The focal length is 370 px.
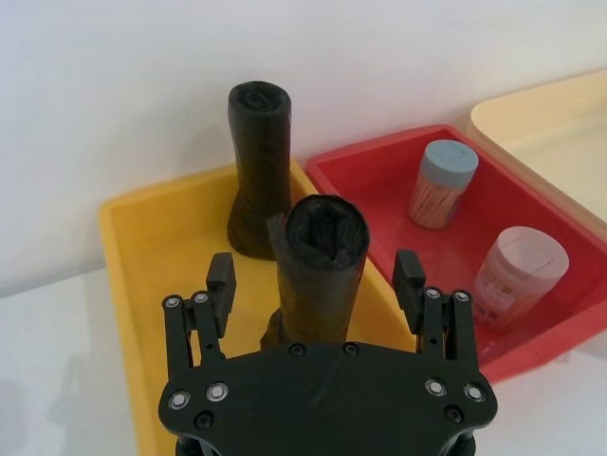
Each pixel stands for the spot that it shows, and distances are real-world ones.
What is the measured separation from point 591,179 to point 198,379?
1.947 ft

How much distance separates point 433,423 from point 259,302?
0.831 feet

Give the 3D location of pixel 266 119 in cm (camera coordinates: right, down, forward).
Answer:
(-2.5, -7.6, 25.7)

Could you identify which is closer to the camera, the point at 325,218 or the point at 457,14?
the point at 325,218

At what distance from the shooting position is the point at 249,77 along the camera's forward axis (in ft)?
1.021

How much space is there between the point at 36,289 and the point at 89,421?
0.466 ft

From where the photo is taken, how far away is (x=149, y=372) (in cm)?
24.2

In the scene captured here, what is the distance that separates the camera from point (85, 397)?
0.905 ft

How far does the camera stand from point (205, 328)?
0.465 feet

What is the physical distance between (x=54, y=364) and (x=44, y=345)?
21mm

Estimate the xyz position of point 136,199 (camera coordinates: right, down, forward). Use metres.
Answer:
(-0.149, -0.027, 0.334)

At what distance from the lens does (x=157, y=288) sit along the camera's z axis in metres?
0.344

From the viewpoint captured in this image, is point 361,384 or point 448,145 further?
point 448,145

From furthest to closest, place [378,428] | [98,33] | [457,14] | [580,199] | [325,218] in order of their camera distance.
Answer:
[580,199]
[457,14]
[98,33]
[325,218]
[378,428]

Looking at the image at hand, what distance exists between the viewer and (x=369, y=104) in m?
0.384

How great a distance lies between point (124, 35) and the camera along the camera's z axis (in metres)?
0.248

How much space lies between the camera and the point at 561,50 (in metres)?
0.466

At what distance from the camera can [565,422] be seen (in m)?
0.290

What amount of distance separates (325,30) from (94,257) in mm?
301

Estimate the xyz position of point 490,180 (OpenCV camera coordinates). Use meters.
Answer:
(0.195, -0.051, 0.385)

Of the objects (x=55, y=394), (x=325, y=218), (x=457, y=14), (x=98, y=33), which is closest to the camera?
(x=325, y=218)

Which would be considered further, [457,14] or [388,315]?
[457,14]

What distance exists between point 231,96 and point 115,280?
0.161 m
